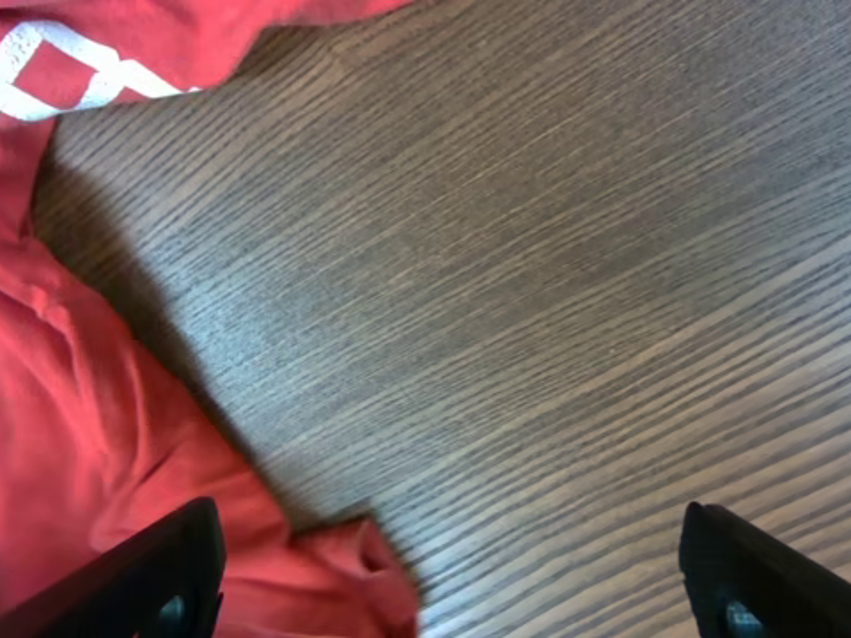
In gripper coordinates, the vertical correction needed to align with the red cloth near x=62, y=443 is 6 centimeters down.
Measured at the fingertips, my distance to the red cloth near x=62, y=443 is 19 centimeters.
